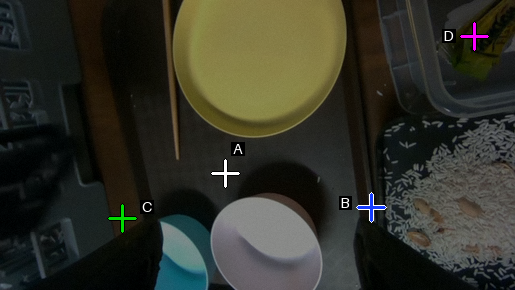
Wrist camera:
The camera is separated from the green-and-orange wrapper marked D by 7 in.
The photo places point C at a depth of 16 in.
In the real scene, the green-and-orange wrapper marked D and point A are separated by 10 in, point to point.
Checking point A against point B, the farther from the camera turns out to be point A.
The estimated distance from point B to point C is 14 in.
